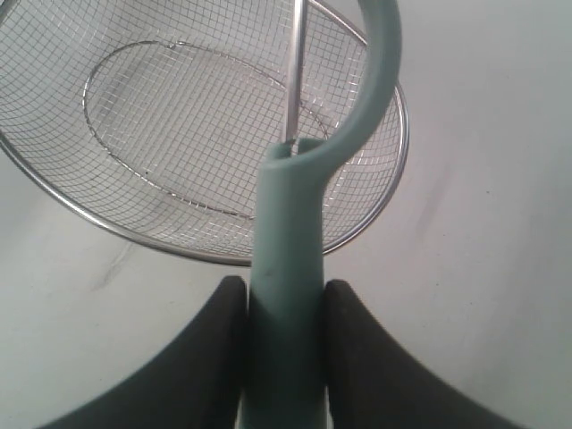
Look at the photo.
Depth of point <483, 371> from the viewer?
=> 314 mm.
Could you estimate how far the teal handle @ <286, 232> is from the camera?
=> 108 mm.
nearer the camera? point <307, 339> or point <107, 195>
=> Point <307, 339>.
